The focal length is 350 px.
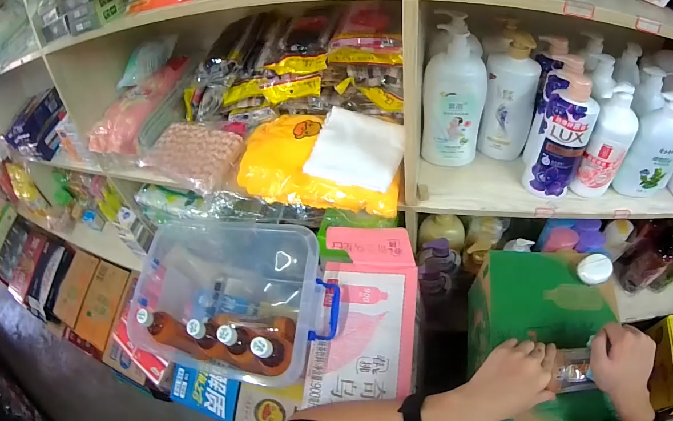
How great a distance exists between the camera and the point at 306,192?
60.2 centimetres

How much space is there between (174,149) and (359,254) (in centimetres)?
47.4

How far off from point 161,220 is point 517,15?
0.949m

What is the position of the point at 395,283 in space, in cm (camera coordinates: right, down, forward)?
(9.4, 12.2, 57.1)

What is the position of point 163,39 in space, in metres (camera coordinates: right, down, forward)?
(-0.480, -0.407, 0.763)

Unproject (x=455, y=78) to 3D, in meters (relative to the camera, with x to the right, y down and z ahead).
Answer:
(0.179, -0.204, 0.492)

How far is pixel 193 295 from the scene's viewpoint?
835 mm

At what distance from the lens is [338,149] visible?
60.7cm

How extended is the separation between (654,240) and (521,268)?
0.525 m

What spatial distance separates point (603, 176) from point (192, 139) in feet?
2.714

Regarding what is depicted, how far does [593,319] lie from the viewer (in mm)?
418

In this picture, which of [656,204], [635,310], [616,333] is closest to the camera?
[616,333]

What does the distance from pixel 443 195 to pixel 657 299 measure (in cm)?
85.8

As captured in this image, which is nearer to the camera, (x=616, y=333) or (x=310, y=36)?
(x=616, y=333)

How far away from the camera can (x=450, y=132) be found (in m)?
0.568

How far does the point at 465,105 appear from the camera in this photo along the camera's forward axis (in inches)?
20.71

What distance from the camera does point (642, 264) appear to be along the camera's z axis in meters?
0.645

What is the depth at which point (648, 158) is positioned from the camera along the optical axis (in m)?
0.427

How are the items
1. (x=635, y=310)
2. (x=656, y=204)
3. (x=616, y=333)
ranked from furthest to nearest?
(x=635, y=310), (x=656, y=204), (x=616, y=333)

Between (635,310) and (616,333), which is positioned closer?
(616,333)

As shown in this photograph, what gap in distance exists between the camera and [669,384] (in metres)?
0.530

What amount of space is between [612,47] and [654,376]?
88.7 cm
